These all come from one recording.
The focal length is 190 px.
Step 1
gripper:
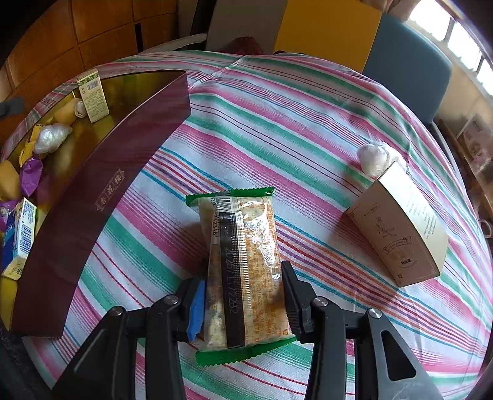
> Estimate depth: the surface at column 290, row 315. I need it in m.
0.082 m
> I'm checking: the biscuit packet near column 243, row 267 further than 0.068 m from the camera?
yes
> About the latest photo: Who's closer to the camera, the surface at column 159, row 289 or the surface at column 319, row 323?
the surface at column 319, row 323
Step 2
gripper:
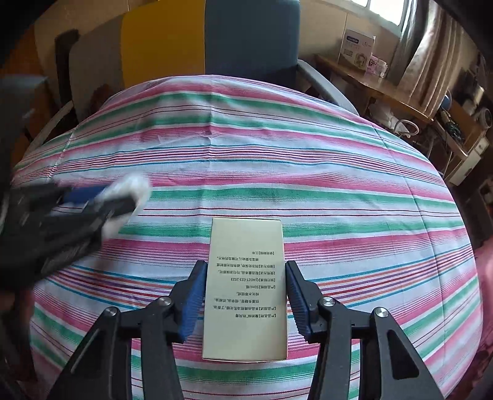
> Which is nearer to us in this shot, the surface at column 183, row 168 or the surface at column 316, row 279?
the surface at column 316, row 279
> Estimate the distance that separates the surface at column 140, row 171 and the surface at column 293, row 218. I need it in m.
0.201 m
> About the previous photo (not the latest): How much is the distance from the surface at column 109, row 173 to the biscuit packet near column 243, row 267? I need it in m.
0.113 m
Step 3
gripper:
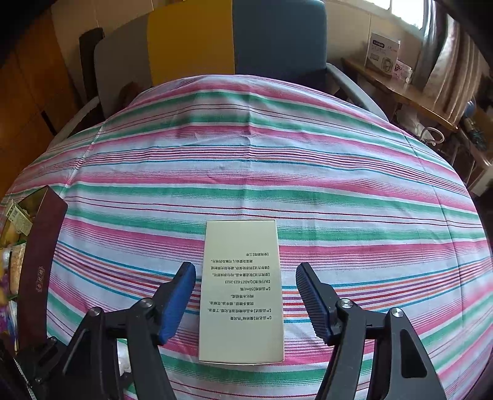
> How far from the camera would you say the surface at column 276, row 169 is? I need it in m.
0.224 m
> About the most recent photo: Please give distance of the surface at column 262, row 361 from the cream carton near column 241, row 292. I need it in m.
0.045 m
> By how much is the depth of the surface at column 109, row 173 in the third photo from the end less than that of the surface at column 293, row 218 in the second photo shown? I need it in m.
0.087 m
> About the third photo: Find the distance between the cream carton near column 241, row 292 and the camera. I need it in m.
0.107 m
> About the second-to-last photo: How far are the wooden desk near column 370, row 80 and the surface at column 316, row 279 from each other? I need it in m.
0.912 m
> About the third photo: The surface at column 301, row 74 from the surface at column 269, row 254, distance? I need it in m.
0.775 m
